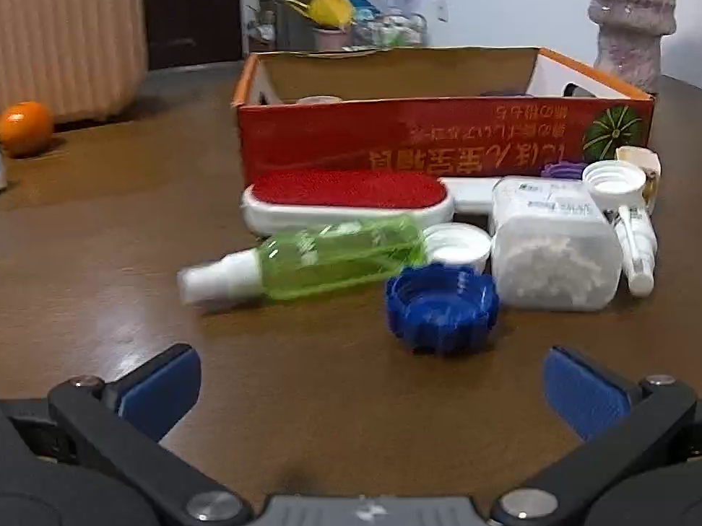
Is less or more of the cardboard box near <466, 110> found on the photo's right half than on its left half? more
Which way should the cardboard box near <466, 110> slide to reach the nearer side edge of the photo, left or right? right
